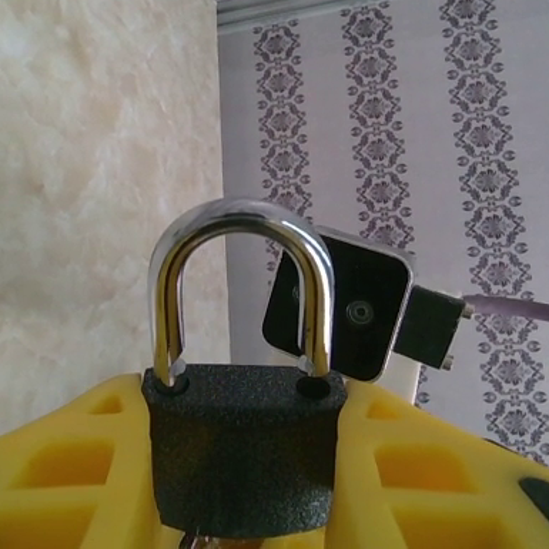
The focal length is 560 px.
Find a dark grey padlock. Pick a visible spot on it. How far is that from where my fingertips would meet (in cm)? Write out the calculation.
Where the fingertips would meet: at (243, 416), depth ≈ 9.4 cm
Dark grey padlock: at (243, 435), depth ≈ 8.0 cm
Ahead = object depth - fingertip depth = 8.0 - 9.4 = -1.4 cm
Right of the fingertips ≈ 0.0 cm
Down from the fingertips ≈ -0.2 cm
Total distance = sqrt(ahead^2 + right^2 + down^2) = sqrt((-1.4)^2 + 0.0^2 + (-0.2)^2) = 1.4 cm
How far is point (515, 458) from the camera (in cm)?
6.8
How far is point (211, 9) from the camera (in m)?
0.79
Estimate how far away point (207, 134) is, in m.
0.72
